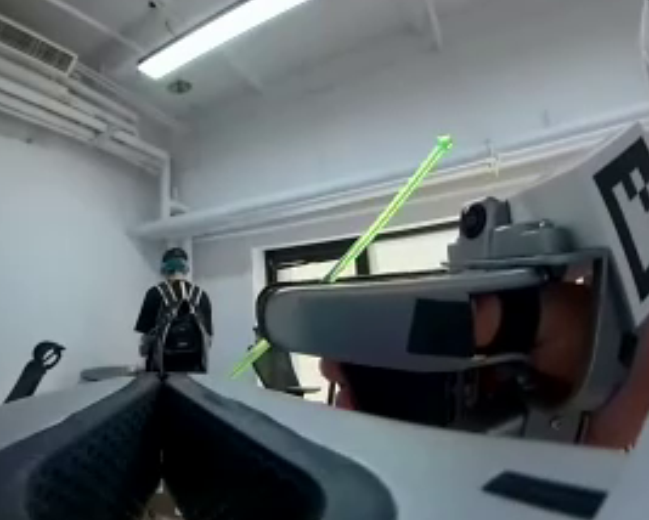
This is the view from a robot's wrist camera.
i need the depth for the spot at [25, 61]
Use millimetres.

1557 millimetres

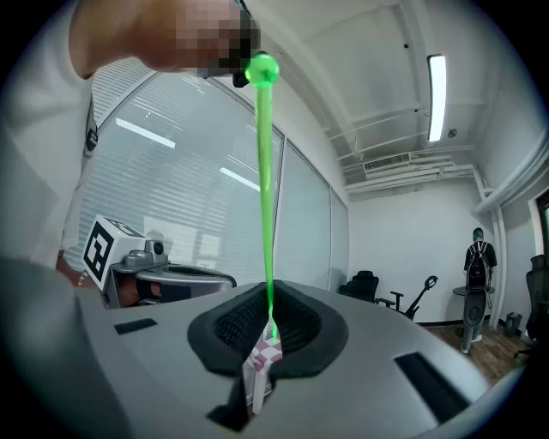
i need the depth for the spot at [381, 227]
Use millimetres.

2219 millimetres

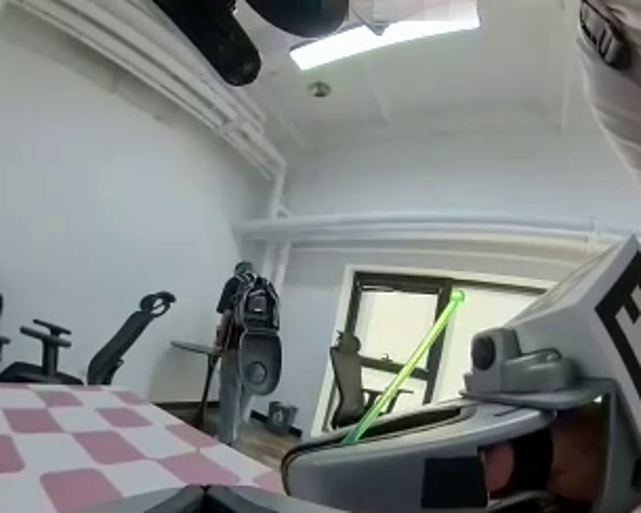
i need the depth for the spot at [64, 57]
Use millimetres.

1750 millimetres

